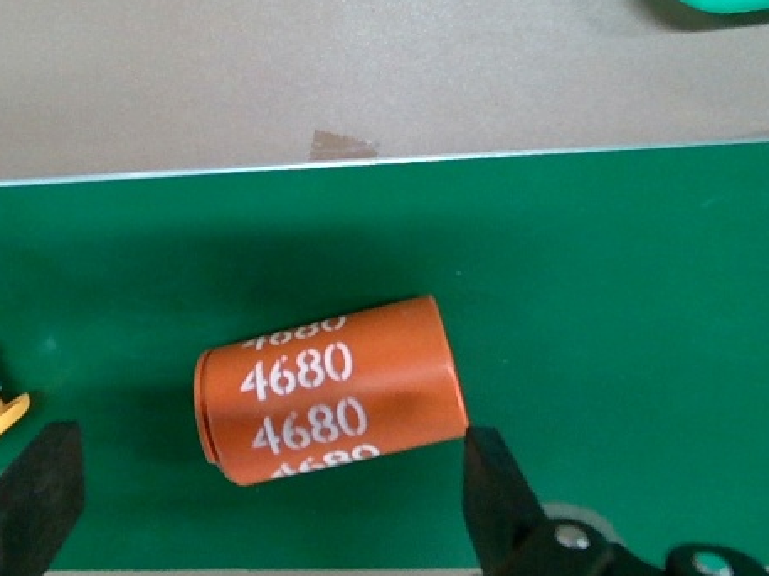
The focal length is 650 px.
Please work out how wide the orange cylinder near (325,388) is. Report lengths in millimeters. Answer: 43 mm
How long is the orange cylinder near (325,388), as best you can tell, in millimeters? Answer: 79 mm
